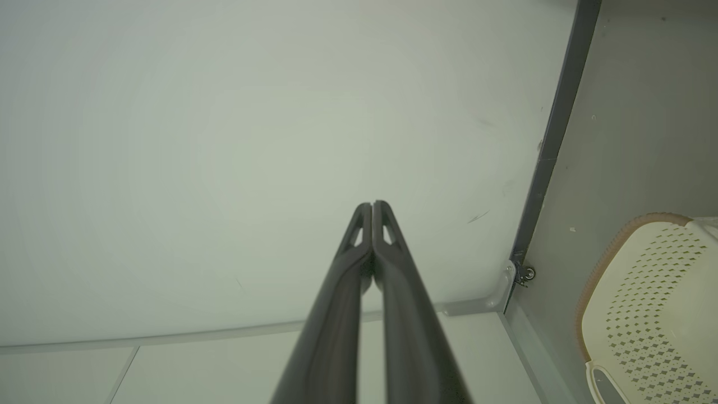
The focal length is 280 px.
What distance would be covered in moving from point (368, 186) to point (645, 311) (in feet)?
1.686

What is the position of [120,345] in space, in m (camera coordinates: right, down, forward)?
(-0.727, 0.445, 0.830)

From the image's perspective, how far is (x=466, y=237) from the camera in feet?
2.428

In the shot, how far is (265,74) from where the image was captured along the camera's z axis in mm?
479

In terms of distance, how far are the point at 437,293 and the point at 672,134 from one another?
0.652 m

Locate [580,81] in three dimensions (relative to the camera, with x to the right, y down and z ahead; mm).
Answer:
(421, -225, 514)

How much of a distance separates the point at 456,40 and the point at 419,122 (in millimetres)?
150

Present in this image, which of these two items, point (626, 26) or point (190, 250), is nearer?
point (626, 26)

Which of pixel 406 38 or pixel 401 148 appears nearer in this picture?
pixel 406 38

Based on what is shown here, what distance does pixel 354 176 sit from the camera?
0.611m

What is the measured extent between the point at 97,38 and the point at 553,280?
40.87 inches

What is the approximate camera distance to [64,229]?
2.026 ft

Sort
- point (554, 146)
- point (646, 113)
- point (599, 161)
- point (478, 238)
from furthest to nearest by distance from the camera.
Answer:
point (478, 238) > point (554, 146) > point (599, 161) > point (646, 113)

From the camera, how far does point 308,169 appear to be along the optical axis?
0.593 metres

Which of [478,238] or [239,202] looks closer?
[239,202]

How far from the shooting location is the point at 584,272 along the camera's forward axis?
0.578 metres

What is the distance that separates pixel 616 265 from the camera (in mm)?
357

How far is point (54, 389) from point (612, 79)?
150.5 centimetres

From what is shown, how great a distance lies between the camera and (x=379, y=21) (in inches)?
17.56

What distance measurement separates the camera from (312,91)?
1.649ft

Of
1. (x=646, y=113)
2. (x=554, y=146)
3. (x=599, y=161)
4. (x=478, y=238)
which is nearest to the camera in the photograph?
(x=646, y=113)

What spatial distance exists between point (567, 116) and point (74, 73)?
908 mm

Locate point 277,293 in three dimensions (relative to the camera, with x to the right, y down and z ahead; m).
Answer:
(-0.231, 0.266, 0.803)
